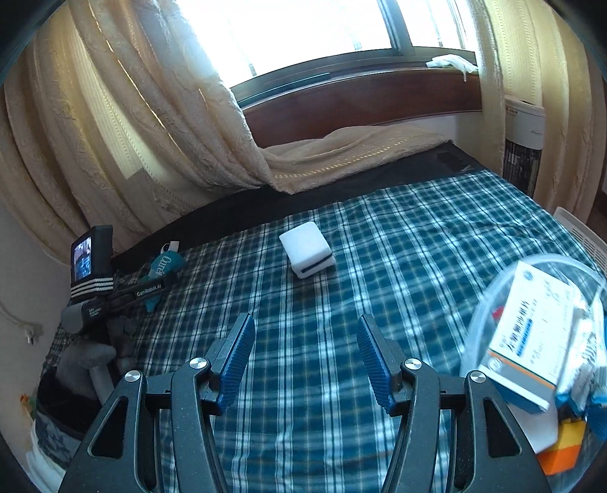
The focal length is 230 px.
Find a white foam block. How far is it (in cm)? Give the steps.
Pixel: (306, 247)
Edges: (288, 258), (326, 240)
Apparent span = √((326 − 288)² + (258 − 240)²) = 42 px
True span ≈ 4.3 cm
Depth = focal length × true span / apparent span = 230 × 4.3 / 42 = 23.5 cm
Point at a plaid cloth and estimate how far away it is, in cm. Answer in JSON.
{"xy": [418, 252], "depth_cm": 23.1}
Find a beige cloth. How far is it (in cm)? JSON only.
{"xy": [165, 139], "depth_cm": 29.4}
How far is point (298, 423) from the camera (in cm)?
15.2
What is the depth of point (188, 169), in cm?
34.9
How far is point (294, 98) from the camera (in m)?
0.360
